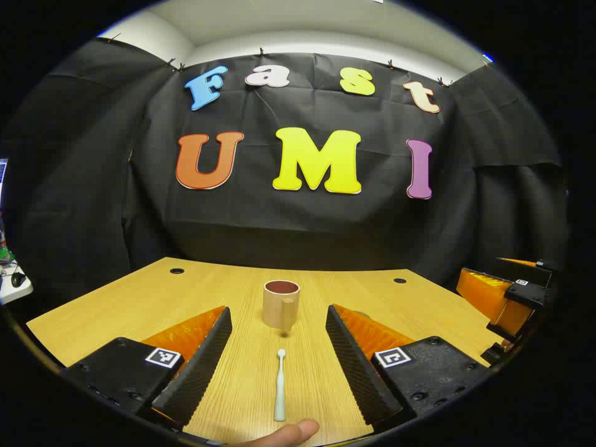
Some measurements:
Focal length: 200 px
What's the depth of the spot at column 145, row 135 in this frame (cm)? 61.7 cm
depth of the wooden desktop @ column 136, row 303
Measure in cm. 30.8 cm
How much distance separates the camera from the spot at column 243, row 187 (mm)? 693 mm
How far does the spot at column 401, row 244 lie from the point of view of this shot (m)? 0.734 m
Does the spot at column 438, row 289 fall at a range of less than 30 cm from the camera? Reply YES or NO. NO
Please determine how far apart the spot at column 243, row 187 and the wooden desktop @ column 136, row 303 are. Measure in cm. 55.4 cm
